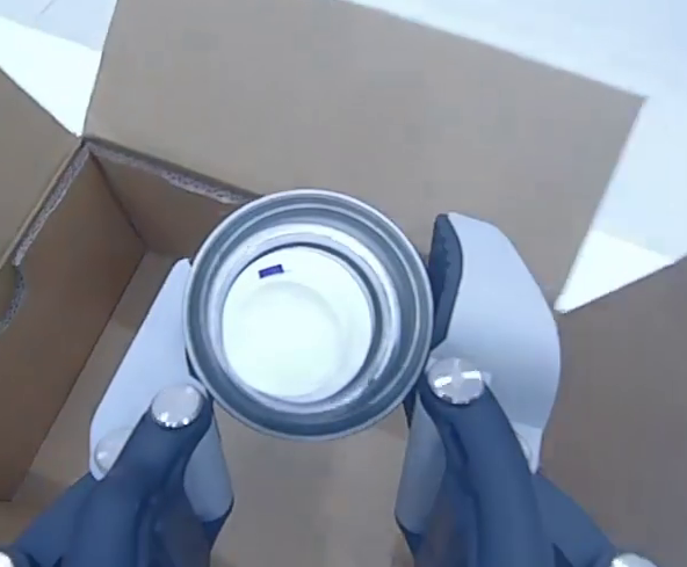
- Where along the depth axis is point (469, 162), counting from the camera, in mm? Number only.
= 311
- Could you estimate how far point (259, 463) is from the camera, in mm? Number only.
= 420
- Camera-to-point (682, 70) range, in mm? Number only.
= 1422
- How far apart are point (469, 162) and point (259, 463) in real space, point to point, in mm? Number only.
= 264
